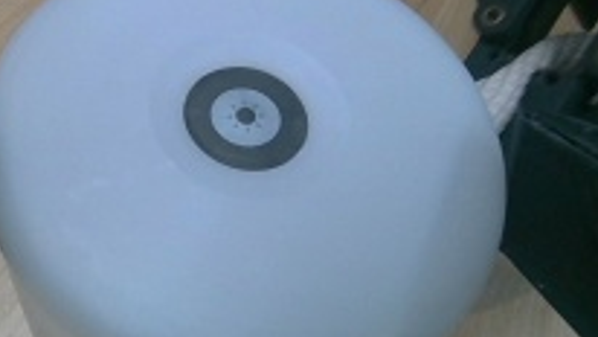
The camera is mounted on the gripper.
1. What's the depth to the point at column 361, row 85? Reply in plain English.
It's about 9 centimetres away.
2. Can you tell how far the point at column 181, row 245 is from the camera? Reply in plain English.
Its depth is about 7 centimetres.
3. How far back from the lens is the point at column 158, row 230? Reply in plain English.
7 centimetres or so.
4. please estimate depth for the point at column 50, row 82
Reply in plain English.
8 centimetres.
5. Depth estimate for the point at column 245, row 225, please. Reply in plain English.
About 8 centimetres.
6. Tell me the distance from the viewpoint to the point at column 262, row 329. Reply in plain English.
The depth is 7 centimetres.
7. How far is the point at column 184, row 199 from where the picture was taken? Reply in plain English.
Somewhere near 8 centimetres.
